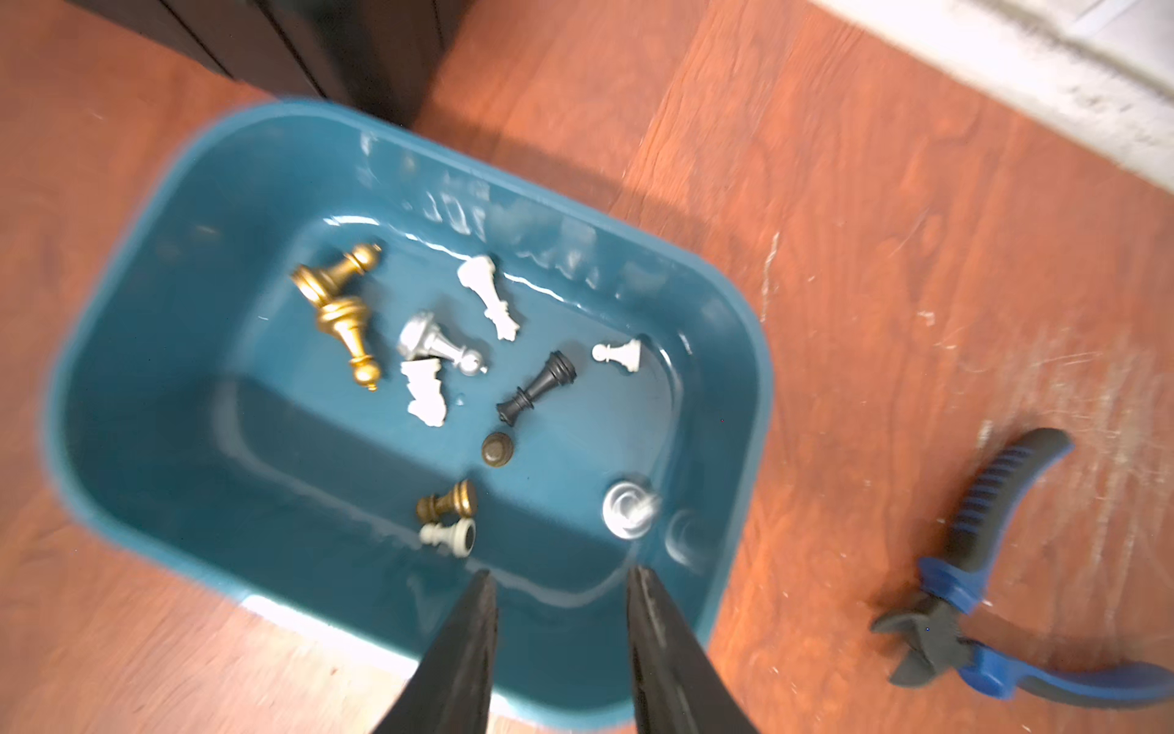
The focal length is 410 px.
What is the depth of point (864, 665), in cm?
20.9
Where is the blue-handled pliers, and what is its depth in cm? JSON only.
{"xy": [927, 618], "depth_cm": 19.7}
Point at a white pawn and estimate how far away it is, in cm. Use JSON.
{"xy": [454, 536], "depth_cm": 19.5}
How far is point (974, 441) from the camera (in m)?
0.23
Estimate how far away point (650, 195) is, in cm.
24.5
